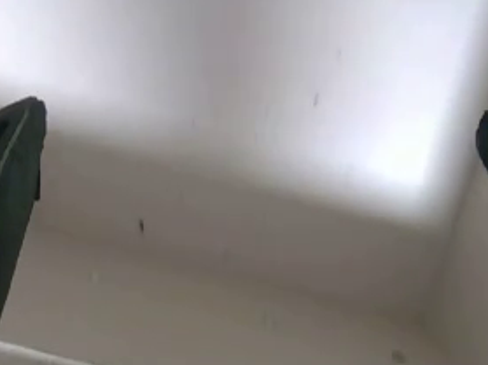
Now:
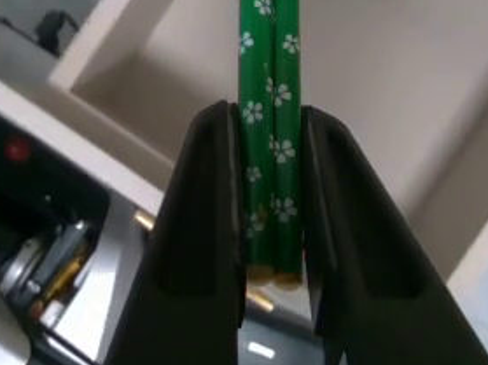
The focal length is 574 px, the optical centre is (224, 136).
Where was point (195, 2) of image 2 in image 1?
out of view
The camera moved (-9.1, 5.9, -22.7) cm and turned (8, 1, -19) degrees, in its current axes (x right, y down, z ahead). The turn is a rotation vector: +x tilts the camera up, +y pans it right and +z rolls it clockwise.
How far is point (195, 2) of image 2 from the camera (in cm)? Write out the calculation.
In image 1: out of view, so can't triangulate
Depth: about 57.5 cm
